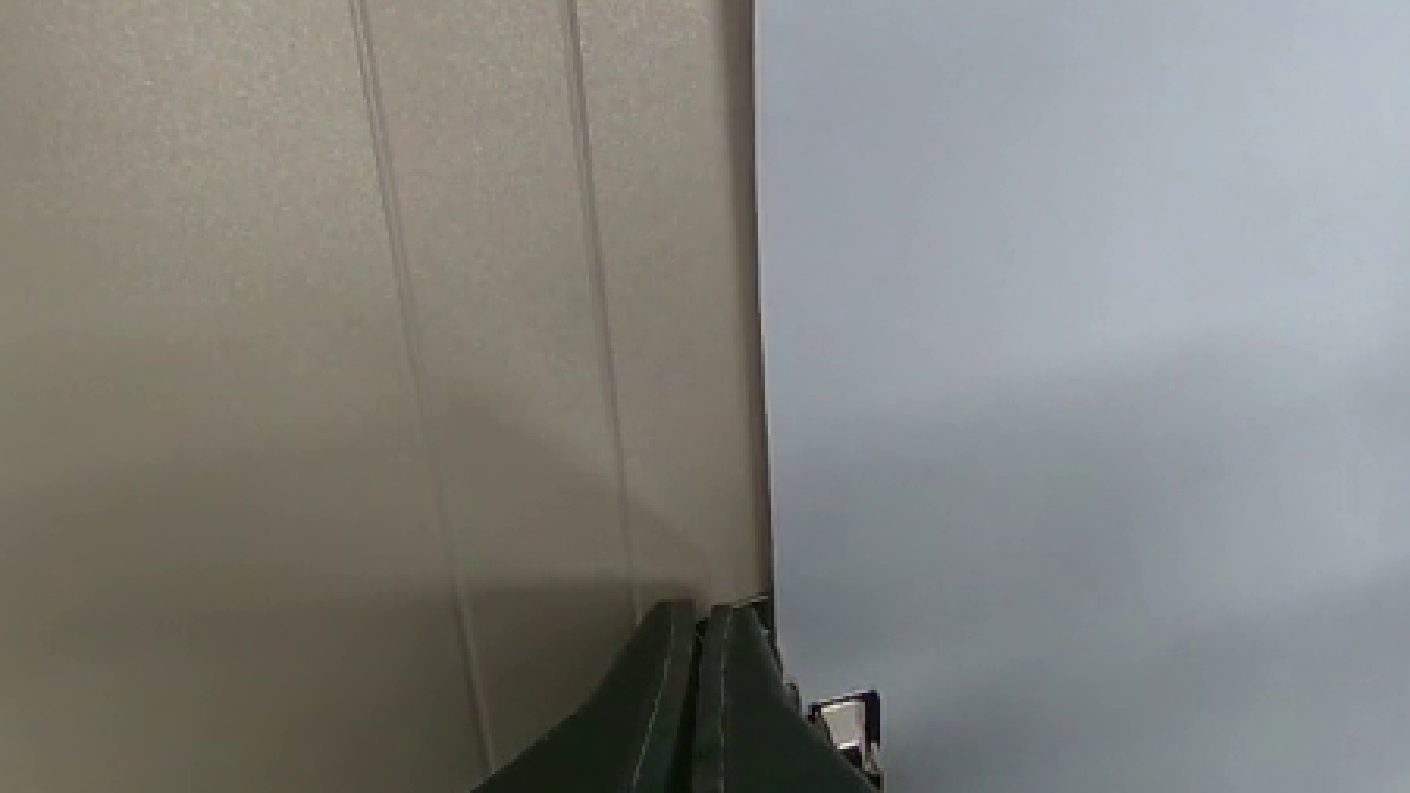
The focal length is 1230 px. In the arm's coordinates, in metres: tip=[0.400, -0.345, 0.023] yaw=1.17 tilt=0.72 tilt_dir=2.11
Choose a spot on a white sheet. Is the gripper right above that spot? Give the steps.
White sheet: pixel (1258, 111)
Spot straight below the gripper: (698, 630)
Gap right in the picture ~ 0.082 m
Gap up in the picture ~ 0.060 m
Picture right, in the arm's axes = (cos(yaw), sin(yaw)) = (cos(1.17), sin(1.17)) = (0.390, 0.921)
Picture up, in the arm's axes = (-sin(yaw), cos(yaw)) = (-0.921, 0.390)
Move = gap right * picture right + gap up * picture up = 0.082 * (0.390, 0.921) + 0.060 * (-0.921, 0.390) = (-0.023, 0.099) m
New position = tip + move = (0.400, -0.345) + (-0.023, 0.099) = (0.377, -0.246) m
Length of the move = sqrt((-0.023)**2 + 0.099**2) = 0.102 m
Lined up (within 0.02 m)? 0.102 >= 0.02, so no
